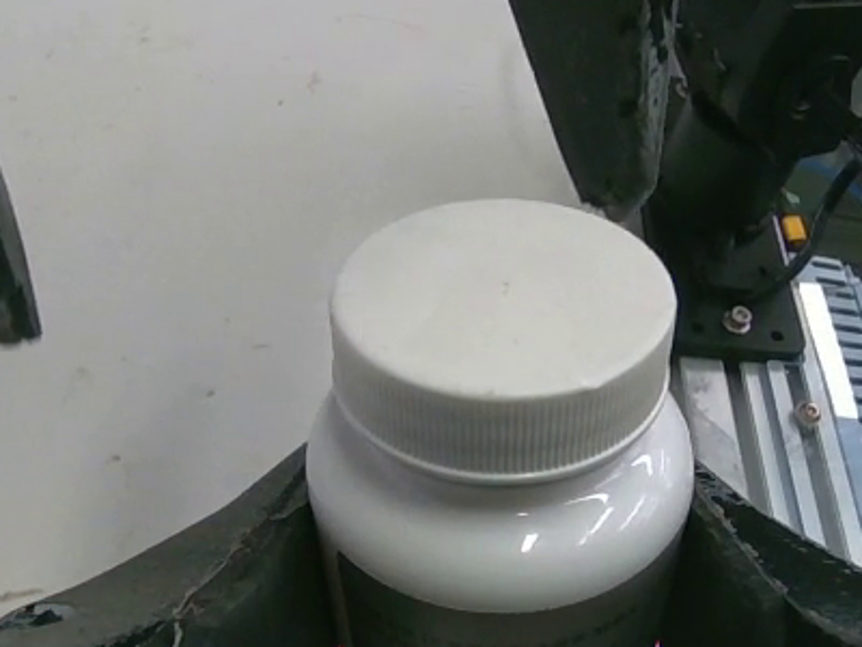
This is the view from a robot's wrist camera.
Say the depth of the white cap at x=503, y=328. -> 0.089 metres
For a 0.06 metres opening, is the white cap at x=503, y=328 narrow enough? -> yes
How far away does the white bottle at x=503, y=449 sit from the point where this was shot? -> 0.085 metres
